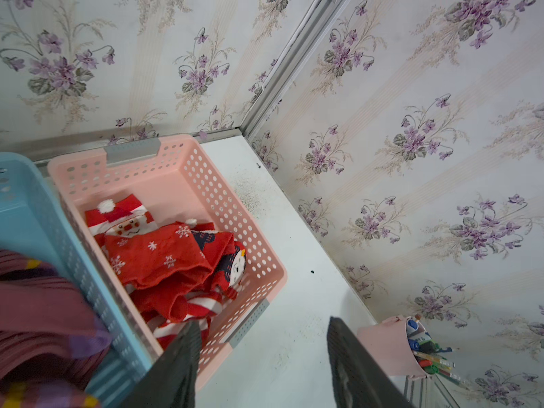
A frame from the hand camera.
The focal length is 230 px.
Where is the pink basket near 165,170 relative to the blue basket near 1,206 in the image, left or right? Right.
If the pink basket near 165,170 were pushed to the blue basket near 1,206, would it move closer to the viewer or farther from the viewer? Closer.
